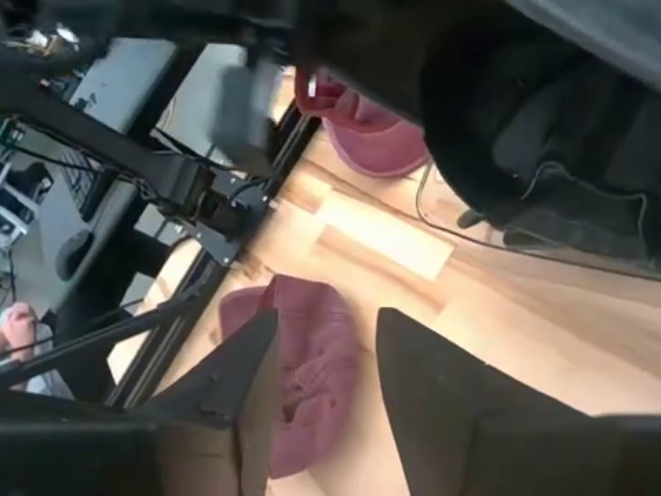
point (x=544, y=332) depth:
14.7 inches
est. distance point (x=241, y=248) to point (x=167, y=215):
4.6 inches
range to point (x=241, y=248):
25.9 inches
